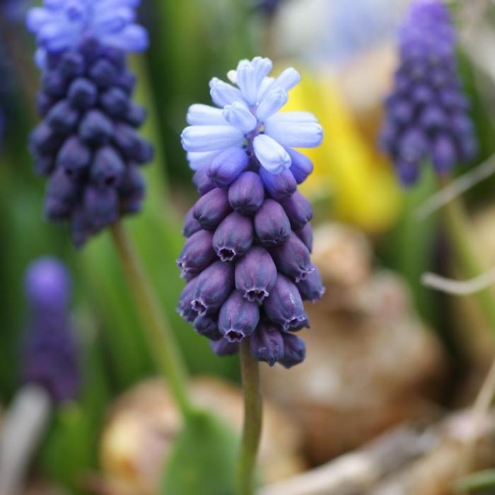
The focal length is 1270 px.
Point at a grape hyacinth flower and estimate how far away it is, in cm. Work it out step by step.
Position in the image: (249, 216)
Endpoints: (249, 61), (256, 358)
Size in the image = sqrt((256 - 249)^2 + (358 - 61)^2) = 297 px
Real size: about 3.9 cm
Distance = focal length * real size / size in the image = 1270 * 3.9 / 297 = 16.7 cm
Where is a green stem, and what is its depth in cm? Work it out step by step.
Position in the image: (153, 320)
Endpoints: (116, 223), (188, 414)
Size in the image = sqrt((188 - 116)^2 + (414 - 223)^2) = 204 px
Real size: about 3.4 cm
Distance = focal length * real size / size in the image = 1270 * 3.4 / 204 = 21.2 cm
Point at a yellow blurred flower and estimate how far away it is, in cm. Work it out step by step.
Position in the image: (345, 162)
Endpoints: (304, 75), (379, 230)
Size in the image = sqrt((379 - 304)^2 + (230 - 75)^2) = 172 px
Real size: about 3.8 cm
Distance = focal length * real size / size in the image = 1270 * 3.8 / 172 = 28.1 cm
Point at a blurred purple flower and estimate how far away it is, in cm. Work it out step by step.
Position in the image: (49, 332)
Endpoints: (44, 259), (56, 402)
Size in the image = sqrt((56 - 44)^2 + (402 - 259)^2) = 144 px
Real size: about 2.8 cm
Distance = focal length * real size / size in the image = 1270 * 2.8 / 144 = 24.7 cm
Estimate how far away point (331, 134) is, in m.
0.280
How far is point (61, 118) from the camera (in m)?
0.197
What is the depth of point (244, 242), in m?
0.166
